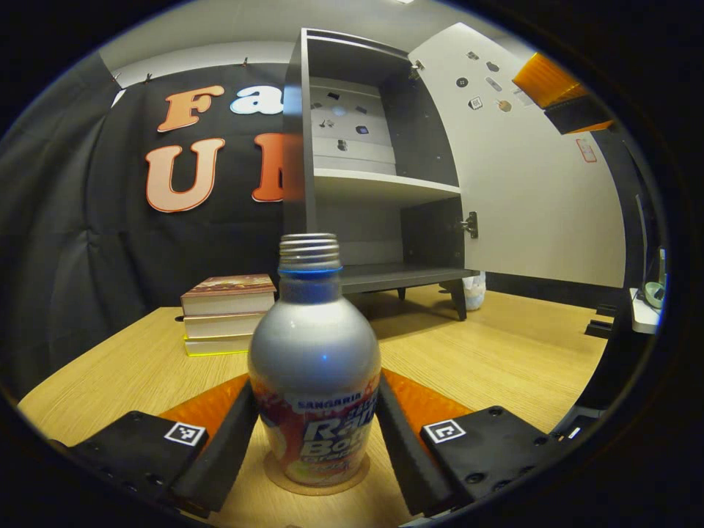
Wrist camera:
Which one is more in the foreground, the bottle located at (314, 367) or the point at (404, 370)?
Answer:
the bottle located at (314, 367)
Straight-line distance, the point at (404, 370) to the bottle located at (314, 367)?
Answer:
approximately 0.295 metres
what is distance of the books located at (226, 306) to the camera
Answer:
approximately 0.370 metres
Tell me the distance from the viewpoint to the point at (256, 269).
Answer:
approximately 0.751 metres
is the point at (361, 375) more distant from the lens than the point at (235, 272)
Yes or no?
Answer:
no
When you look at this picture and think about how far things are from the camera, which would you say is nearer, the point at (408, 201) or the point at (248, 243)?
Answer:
the point at (408, 201)
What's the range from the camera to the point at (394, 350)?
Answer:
approximately 0.400 metres
